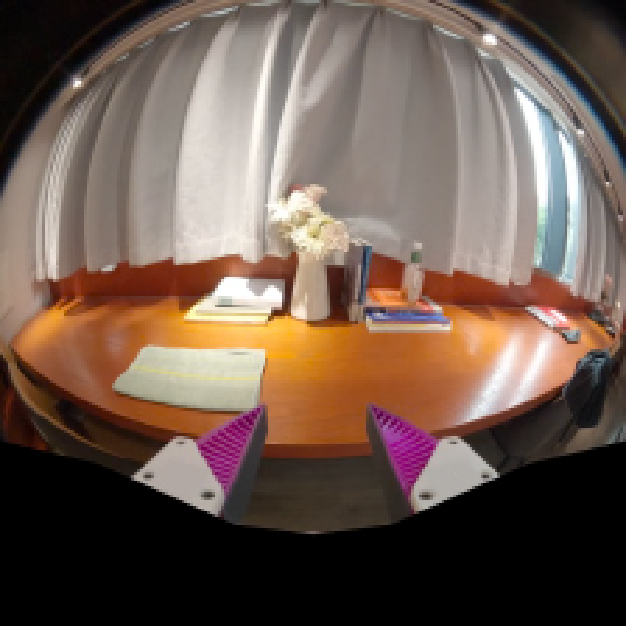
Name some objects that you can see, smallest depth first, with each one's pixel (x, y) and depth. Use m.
folded green cloth: [166, 375]; 0.469 m
white flower: [300, 219]; 0.617 m
white vase: [308, 297]; 0.731 m
book: [381, 317]; 0.731 m
clear plastic bottle: [415, 272]; 0.736 m
book: [238, 292]; 0.763 m
book: [375, 297]; 0.816 m

